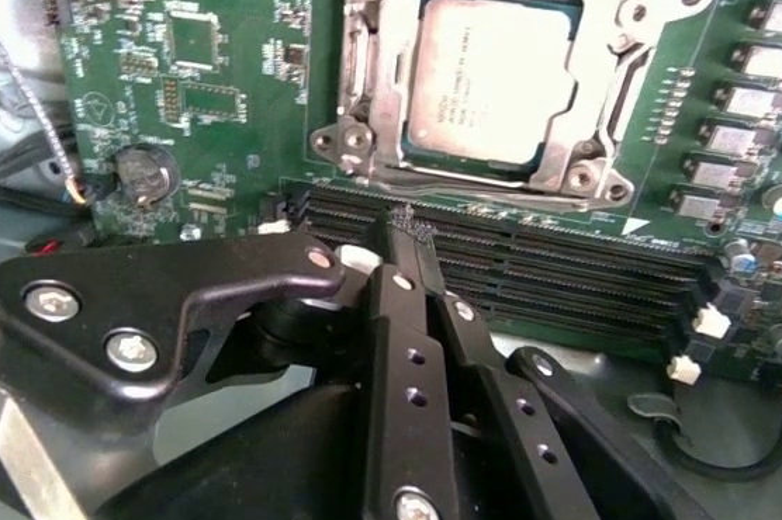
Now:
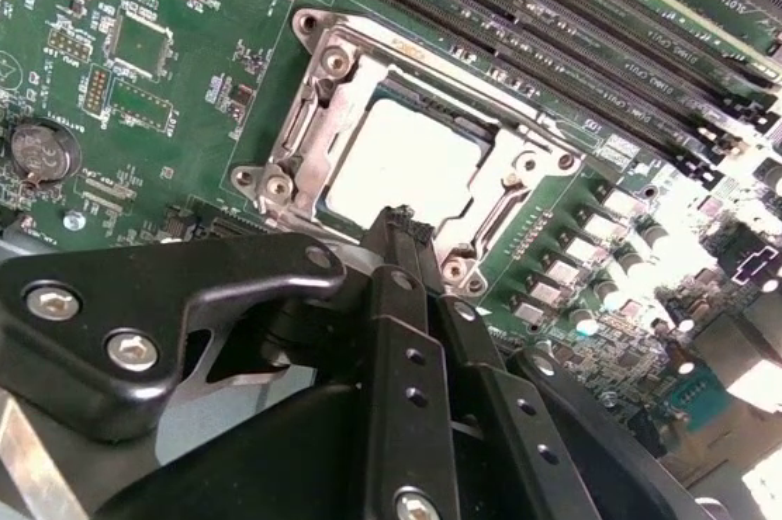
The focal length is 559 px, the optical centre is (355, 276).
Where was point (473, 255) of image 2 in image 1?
[601, 152]
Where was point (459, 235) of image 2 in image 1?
[574, 132]
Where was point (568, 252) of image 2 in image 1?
[732, 111]
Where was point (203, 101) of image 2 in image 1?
[263, 75]
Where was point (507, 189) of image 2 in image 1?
[619, 56]
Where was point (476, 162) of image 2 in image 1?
[567, 34]
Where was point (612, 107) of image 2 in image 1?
out of view
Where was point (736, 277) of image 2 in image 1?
out of view
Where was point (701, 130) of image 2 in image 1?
out of view
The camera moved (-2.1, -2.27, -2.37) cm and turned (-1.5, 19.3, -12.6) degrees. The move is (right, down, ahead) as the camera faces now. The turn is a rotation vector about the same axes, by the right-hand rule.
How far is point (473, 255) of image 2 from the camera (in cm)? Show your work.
Match in image 1: (601, 152)
Lens distortion: small
Without the rotation = (601, 152) rotated by (1.5, -19.3, 12.6) degrees = (421, 181)
Disparity in y = 181 - 255 = -74 px
Pixels from centre = 181 - 276 = -95 px
Depth = (focal length * move down - pixels from centre * move ahead) / disparity = (559 * (-2.27) - (-95) * (-2.37)) / (-74) = (-1268.93 - 225.15) / (-74) = -1494.08 / (-74) = 20.2 cm
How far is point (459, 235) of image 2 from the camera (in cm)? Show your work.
Match in image 1: (574, 132)
Lens distortion: small
Without the rotation = (574, 132) rotated by (1.5, -19.3, 12.6) degrees = (403, 156)
Disparity in y = 156 - 235 = -79 px
Pixels from centre = 156 - 276 = -120 px
Depth = (focal length * move down - pixels from centre * move ahead) / disparity = (559 * (-2.27) - (-120) * (-2.37)) / (-79) = (-1268.93 - 284.4) / (-79) = -1553.33 / (-79) = 19.7 cm
